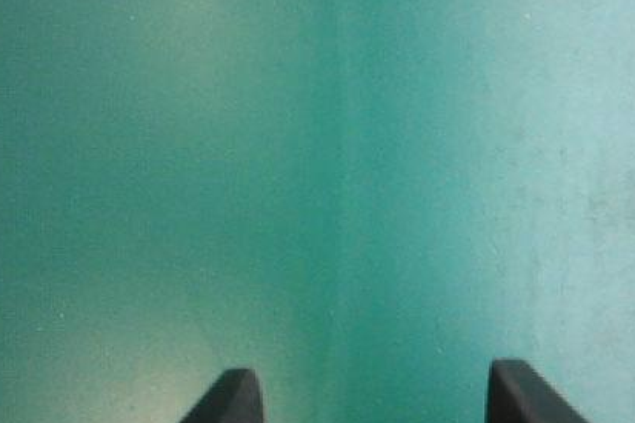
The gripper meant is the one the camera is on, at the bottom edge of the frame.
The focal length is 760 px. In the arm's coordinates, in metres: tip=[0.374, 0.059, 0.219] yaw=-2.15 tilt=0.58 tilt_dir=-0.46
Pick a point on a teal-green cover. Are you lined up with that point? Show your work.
Teal-green cover: pixel (343, 120)
Where the gripper would land: (406, 399)
Error right in the image ≈ -0.020 m
Error up in the image ≈ 0.103 m
Image right, in the arm's axes = (cos(yaw), sin(yaw)) = (cos(-2.15), sin(-2.15)) = (-0.547, -0.837)
Image up, in the arm's axes = (-sin(yaw), cos(yaw)) = (0.837, -0.547)
Move = error right × image right + error up × image up = -0.020 × (-0.547, -0.837) + 0.103 × (0.837, -0.547) = (0.097, -0.040) m
Goal = tip + move = (0.374, 0.059) + (0.097, -0.040) = (0.471, 0.019) m
Length of the move = √(0.097² + (-0.040)²) = 0.105 m
Lined up (within 0.02 m)? 0.105 ≥ 0.02, so no
